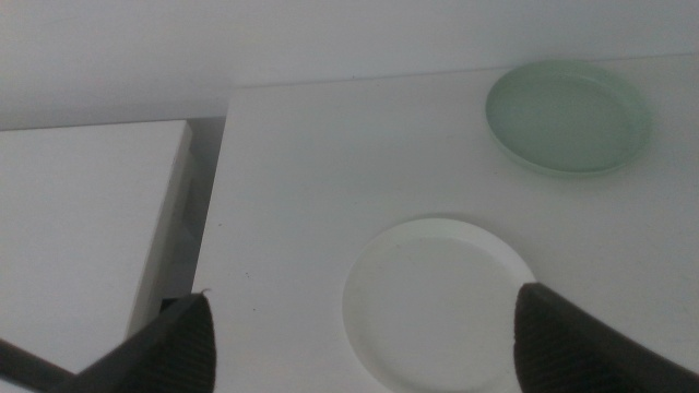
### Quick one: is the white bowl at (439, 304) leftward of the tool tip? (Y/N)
N

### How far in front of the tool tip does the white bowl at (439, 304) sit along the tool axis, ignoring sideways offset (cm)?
31.0 centimetres

